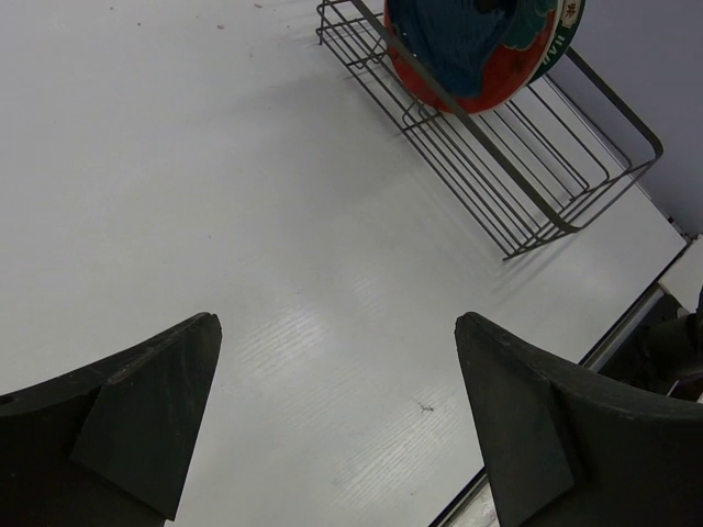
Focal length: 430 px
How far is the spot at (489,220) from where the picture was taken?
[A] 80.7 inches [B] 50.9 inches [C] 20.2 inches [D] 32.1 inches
C
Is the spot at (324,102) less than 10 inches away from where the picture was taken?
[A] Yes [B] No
B
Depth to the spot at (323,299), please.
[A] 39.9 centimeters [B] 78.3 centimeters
A
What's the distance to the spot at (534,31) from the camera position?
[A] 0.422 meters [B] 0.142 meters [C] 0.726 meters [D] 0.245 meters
A
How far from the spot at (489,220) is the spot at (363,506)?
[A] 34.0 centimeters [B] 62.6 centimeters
A
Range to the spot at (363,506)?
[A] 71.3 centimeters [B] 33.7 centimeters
B
